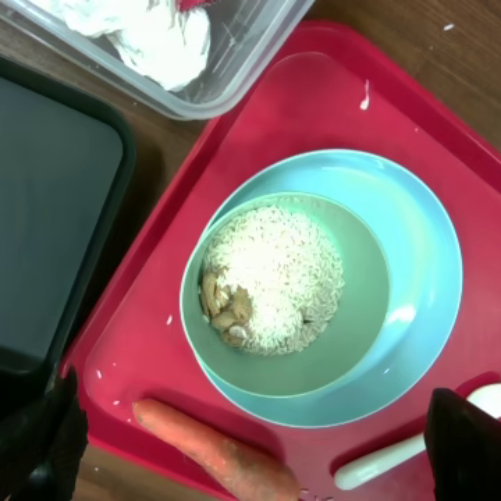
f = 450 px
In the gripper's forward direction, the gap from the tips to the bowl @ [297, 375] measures 15 cm.
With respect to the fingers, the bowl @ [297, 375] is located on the right.
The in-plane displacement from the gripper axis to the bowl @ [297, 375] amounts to 3 cm to the right and 12 cm down.
